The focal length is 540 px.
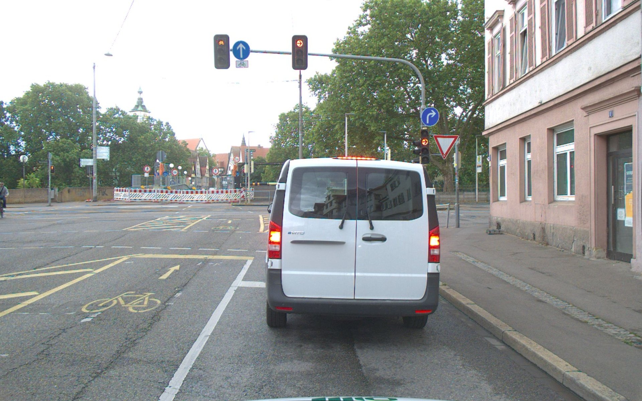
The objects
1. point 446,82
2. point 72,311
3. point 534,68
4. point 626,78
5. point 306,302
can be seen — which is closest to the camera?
point 306,302

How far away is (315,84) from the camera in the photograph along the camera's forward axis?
44786 millimetres

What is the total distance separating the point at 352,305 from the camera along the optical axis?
5.36 meters

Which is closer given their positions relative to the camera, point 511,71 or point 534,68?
point 534,68

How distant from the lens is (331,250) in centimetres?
542

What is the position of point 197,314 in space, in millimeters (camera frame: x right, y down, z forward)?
(-1610, 1398, 6764)

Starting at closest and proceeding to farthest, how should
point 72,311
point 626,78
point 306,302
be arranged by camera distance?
point 306,302 < point 72,311 < point 626,78

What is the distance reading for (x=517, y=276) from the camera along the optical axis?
9.72 m

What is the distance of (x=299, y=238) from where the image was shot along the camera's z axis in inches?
213

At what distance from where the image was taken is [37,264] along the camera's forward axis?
10.5m

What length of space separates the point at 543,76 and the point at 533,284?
7361 mm

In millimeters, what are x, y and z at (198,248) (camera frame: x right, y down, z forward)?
(-3156, 1208, 13292)

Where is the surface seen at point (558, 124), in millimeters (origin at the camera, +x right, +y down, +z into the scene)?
(5785, -1741, 13462)

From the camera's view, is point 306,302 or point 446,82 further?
point 446,82

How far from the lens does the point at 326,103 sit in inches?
1713

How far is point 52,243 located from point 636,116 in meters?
14.0

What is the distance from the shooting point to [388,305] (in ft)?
17.5

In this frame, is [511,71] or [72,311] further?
[511,71]

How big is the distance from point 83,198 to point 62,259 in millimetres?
39262

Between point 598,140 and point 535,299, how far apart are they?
5368mm

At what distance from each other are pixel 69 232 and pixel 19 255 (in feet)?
20.8

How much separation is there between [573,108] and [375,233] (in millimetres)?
9117

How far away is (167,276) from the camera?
9418mm
